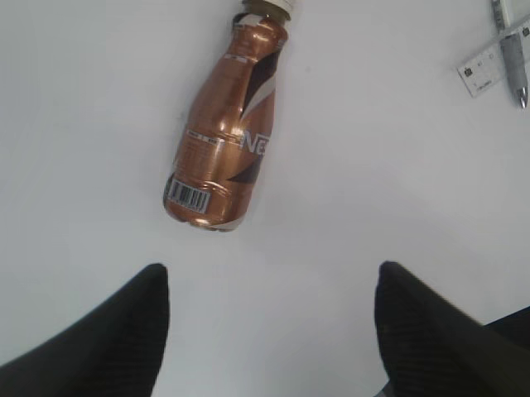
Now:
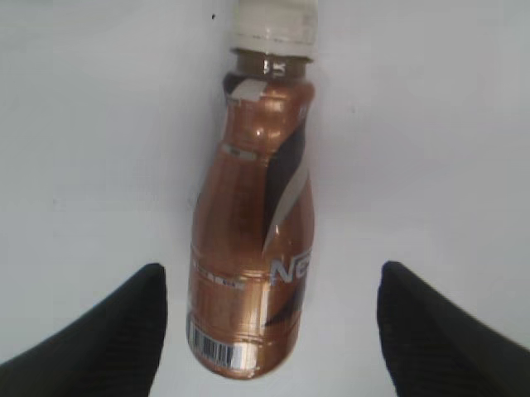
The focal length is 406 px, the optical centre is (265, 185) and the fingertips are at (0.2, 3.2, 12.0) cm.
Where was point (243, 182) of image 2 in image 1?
[235, 75]
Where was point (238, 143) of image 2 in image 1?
[237, 52]
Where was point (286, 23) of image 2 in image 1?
out of view
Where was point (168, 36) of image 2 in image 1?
out of view
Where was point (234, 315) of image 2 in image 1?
[210, 166]
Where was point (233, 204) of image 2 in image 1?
[225, 87]
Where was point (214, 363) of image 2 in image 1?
[185, 207]
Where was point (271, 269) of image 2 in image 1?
[242, 136]
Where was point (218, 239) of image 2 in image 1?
[211, 108]
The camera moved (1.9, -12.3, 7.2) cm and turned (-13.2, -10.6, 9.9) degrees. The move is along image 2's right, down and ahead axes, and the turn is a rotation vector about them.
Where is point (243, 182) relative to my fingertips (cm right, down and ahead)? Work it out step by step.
Match in image 1: (235, 75)
Lens distortion: small
Corrected for the turn = (235, 75) rotated by (13.2, 10.6, -9.9) degrees = (282, -33)
Disparity in y = -33 - 182 = -215 px
Pixels from centre = -33 - 185 = -218 px
Depth = (focal length * move down - pixels from centre * move ahead) / disparity = (406 * (-12.3) - (-218) * 7.2) / (-215) = (-4993.8 - (-1569.6)) / (-215) = -3424.2 / (-215) = 15.9 cm
Right of the camera = (x - centre x) * depth / focal length = (243 - 265) * 15.9 / 406 = -0.9 cm
Down from the camera = (y - centre y) * depth / focal length = (182 - 185) * 15.9 / 406 = -0.1 cm
From the fingertips = (right, down, depth) - fingertips = (-0.9, -0.1, 15.9) - (0.2, 3.2, 12.0) = (-1.1, -3.3, 3.9) cm
Would closing now pinch that exact spot? no
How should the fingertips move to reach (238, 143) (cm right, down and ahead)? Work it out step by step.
Match in image 1: (237, 52)
Lens distortion: small
Corrected for the turn = (237, 52) rotated by (13.2, 10.6, -9.9) degrees = (280, -61)
Disparity in y = -61 - 143 = -204 px
Pixels from centre = -61 - 185 = -246 px
Depth = (focal length * move down - pixels from centre * move ahead) / disparity = (406 * (-12.3) - (-246) * 7.2) / (-204) = (-4993.8 - (-1771.2)) / (-204) = -3222.6 / (-204) = 15.8 cm
Right of the camera = (x - centre x) * depth / focal length = (238 - 265) * 15.8 / 406 = -1.1 cm
Down from the camera = (y - centre y) * depth / focal length = (143 - 185) * 15.8 / 406 = -1.6 cm
From the fingertips = (right, down, depth) - fingertips = (-1.1, -1.6, 15.8) - (0.2, 3.2, 12.0) = (-1.3, -4.8, 3.8) cm
Would closing now pinch that exact spot? no
